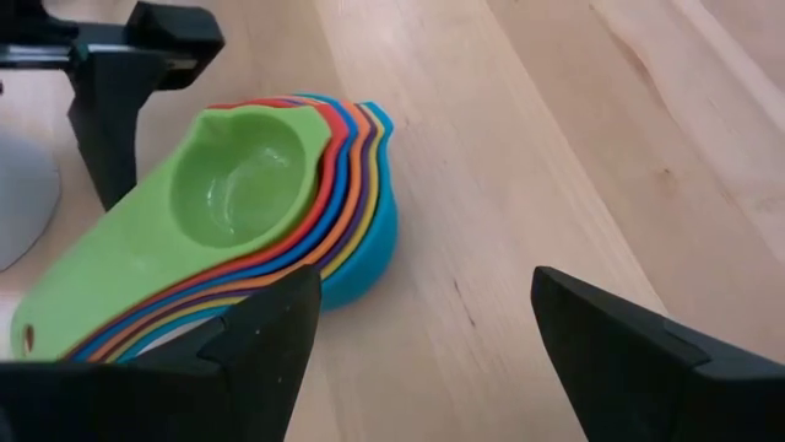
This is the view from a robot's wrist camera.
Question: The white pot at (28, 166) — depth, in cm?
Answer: Estimated at 22.1 cm.

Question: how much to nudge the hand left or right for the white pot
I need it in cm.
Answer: Maybe 21.6 cm to the left.

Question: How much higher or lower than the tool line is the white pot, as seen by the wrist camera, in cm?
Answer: It's 0.7 cm up.

